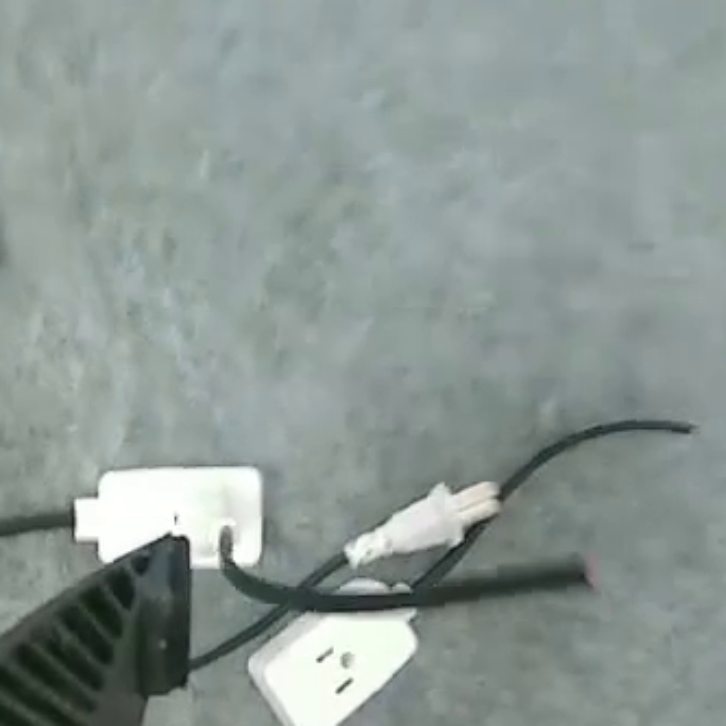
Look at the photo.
Next: overall length of the white plug @ [319, 672]. (in mm) 47
Measure the width of the white plug @ [319, 672] from the image. (in mm) 33
distance camera the white plug @ [319, 672]
(in mm) 307
